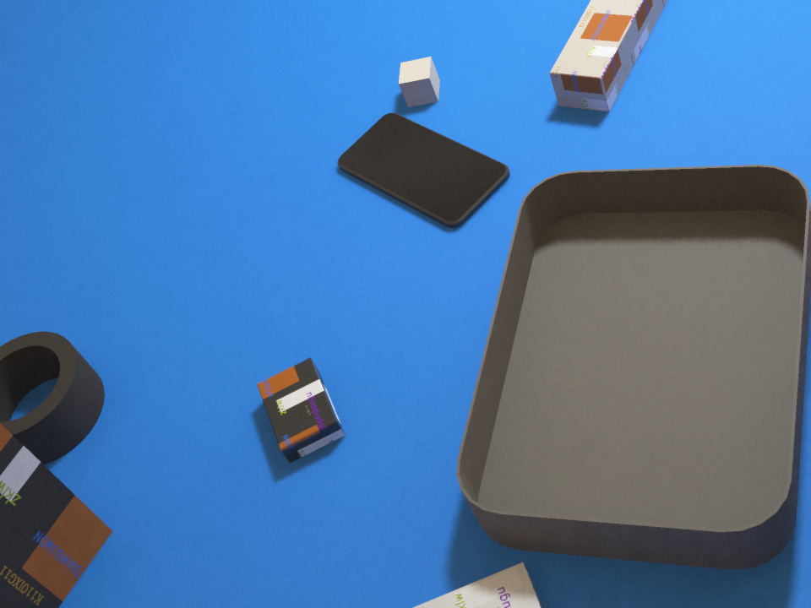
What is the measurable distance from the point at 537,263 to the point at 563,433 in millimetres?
165

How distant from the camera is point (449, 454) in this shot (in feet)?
2.88

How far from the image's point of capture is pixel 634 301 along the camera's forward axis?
908 millimetres

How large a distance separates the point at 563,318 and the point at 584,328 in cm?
2.0

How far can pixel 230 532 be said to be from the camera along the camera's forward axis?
89.5cm

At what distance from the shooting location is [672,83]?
1.04 m

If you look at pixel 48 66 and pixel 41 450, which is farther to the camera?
pixel 48 66

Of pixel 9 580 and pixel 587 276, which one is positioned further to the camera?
pixel 587 276

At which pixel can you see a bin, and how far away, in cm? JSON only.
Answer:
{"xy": [647, 368], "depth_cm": 86.7}

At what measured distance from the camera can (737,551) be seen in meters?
0.74

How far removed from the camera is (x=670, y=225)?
94.3cm

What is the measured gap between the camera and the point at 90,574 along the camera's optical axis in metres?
0.91

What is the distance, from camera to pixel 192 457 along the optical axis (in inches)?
37.44

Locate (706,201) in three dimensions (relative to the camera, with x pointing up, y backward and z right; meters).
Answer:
(0.080, -0.932, 0.236)

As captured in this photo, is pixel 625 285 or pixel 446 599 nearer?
pixel 446 599

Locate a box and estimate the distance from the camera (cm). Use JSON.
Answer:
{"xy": [300, 410], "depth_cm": 91.9}

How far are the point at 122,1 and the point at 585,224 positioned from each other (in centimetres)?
71.5

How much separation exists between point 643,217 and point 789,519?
30.0 cm

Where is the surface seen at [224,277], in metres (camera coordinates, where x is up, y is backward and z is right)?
(0.024, -1.067, -0.162)
